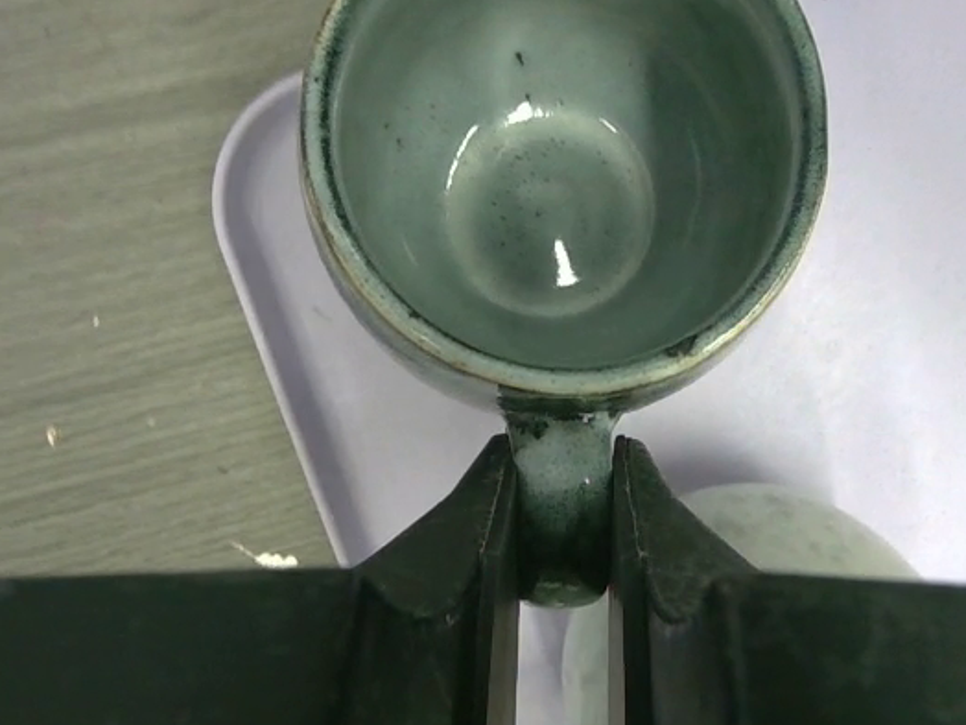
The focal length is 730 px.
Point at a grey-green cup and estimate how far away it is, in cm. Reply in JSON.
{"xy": [563, 137], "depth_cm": 14.8}
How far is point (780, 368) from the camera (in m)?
0.216
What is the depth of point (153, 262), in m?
0.190
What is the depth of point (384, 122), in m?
0.126
